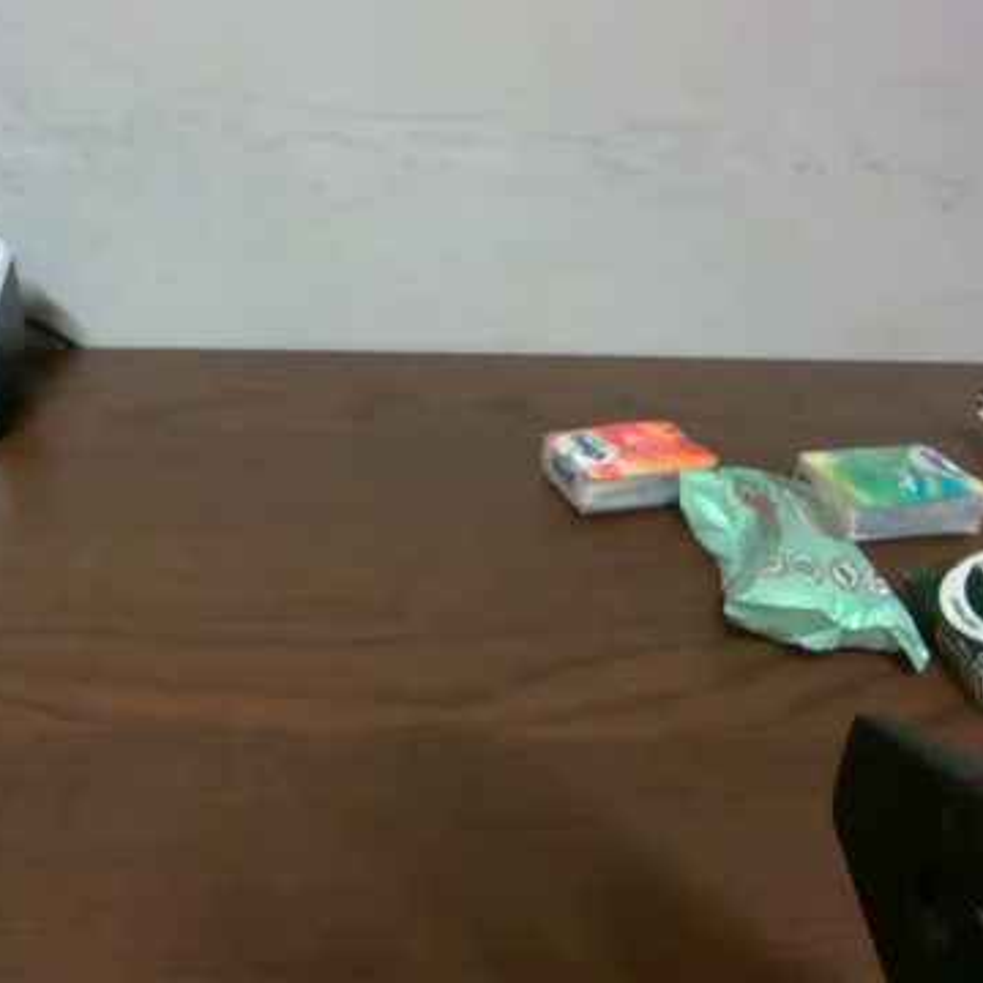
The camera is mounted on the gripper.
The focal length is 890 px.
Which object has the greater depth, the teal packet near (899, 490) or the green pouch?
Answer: teal packet
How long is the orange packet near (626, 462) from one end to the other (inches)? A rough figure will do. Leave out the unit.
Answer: 3
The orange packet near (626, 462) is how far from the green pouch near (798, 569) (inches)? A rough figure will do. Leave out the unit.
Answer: 4
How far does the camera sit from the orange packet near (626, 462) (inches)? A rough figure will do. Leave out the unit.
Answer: 17
